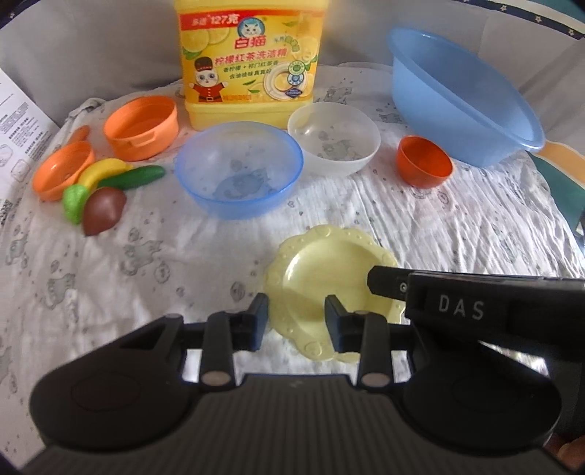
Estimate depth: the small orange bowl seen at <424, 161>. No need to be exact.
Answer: 28 cm.
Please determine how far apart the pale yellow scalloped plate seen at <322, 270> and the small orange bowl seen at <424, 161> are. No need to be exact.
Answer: 20 cm.
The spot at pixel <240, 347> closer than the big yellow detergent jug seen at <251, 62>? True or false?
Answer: True.
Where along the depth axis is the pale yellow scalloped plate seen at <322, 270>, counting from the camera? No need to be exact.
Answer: 18 cm.
